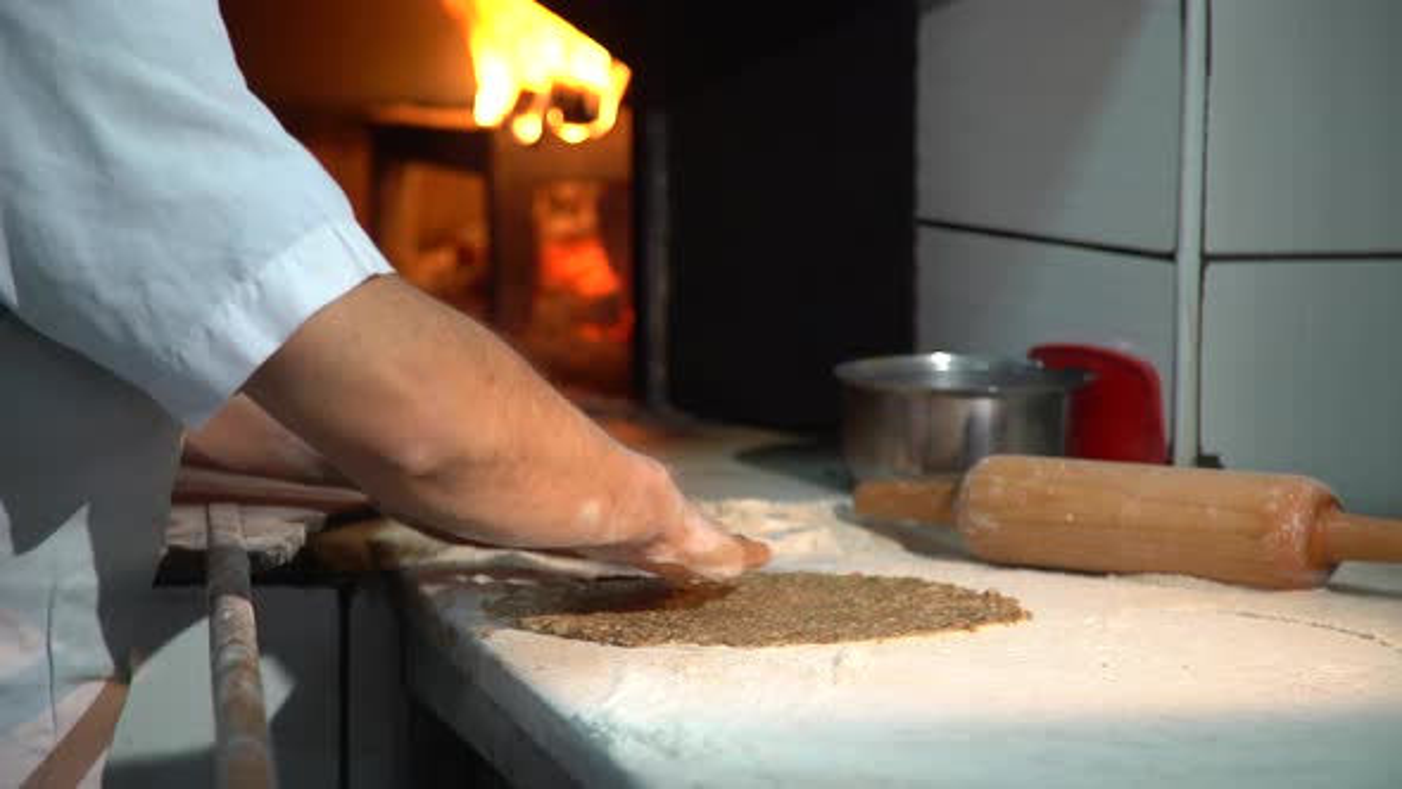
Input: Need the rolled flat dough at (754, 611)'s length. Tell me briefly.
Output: Around 0.33 m long.
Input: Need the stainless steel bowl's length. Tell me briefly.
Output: Around 0.18 m long.
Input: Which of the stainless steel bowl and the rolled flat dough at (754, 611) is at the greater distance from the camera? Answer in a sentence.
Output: I'd go with the stainless steel bowl.
